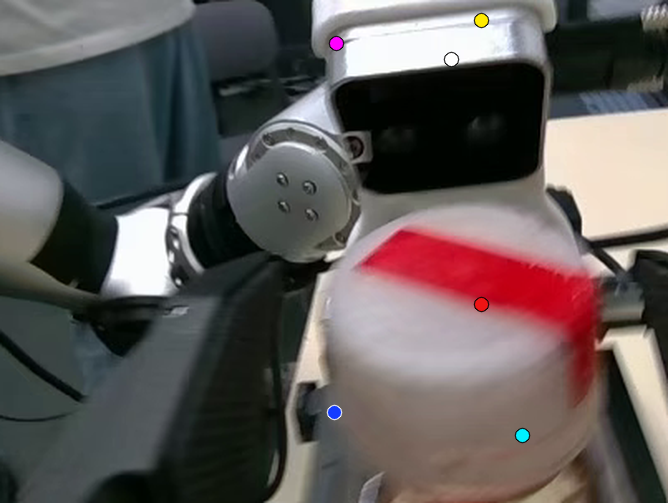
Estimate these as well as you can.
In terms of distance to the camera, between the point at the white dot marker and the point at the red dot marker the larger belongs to the point at the white dot marker.
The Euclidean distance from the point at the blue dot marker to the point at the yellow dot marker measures 0.07 metres.
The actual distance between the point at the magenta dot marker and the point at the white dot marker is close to 0.02 metres.
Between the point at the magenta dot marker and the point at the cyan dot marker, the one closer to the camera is the point at the cyan dot marker.
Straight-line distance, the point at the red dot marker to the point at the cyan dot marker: 0.02 metres.
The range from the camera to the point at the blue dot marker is 0.10 metres.
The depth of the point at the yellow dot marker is 0.11 metres.
